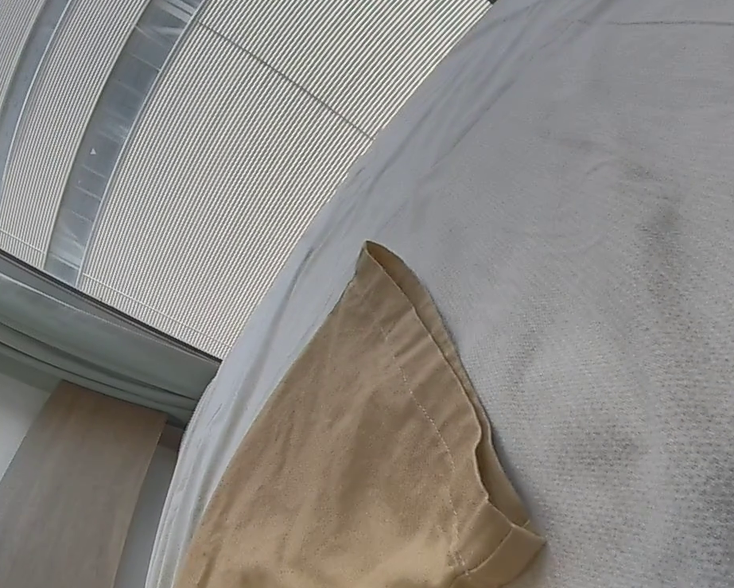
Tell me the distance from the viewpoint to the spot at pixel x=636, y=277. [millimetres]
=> Roughly 114 millimetres.
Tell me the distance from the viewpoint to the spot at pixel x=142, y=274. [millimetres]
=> Roughly 1237 millimetres.
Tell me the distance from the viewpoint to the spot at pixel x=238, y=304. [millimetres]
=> Roughly 1305 millimetres.
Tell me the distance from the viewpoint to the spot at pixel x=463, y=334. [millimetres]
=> Roughly 185 millimetres.
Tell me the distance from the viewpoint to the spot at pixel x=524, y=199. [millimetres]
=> Roughly 207 millimetres.
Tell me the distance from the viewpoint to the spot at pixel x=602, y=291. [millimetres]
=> Roughly 124 millimetres.
